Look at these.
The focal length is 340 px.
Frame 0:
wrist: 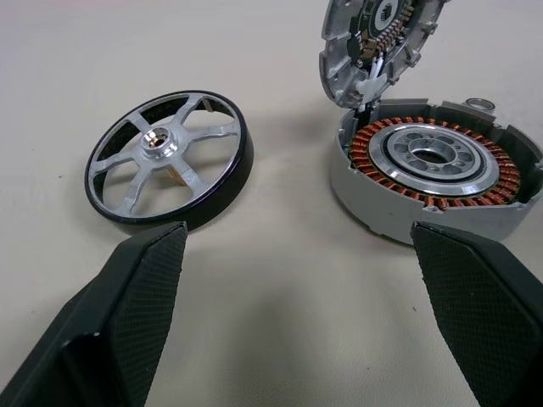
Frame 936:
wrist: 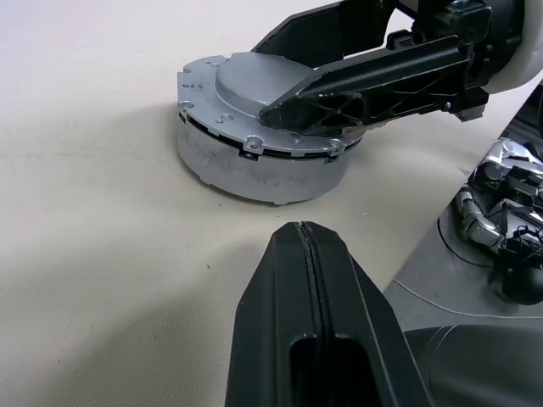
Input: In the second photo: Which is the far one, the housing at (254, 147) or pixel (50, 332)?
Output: The housing at (254, 147)
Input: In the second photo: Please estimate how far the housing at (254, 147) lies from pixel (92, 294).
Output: 0.076m
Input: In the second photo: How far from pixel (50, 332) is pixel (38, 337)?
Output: 0.003m
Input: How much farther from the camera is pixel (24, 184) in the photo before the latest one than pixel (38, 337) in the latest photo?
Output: 0.085m
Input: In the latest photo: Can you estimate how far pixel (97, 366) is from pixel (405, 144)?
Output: 0.196m
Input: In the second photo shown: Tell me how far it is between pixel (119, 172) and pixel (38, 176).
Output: 0.031m
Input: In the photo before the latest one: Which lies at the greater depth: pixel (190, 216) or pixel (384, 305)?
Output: Pixel (190, 216)
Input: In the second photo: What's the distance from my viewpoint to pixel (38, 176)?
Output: 0.137m
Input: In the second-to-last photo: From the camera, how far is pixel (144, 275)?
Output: 0.070m
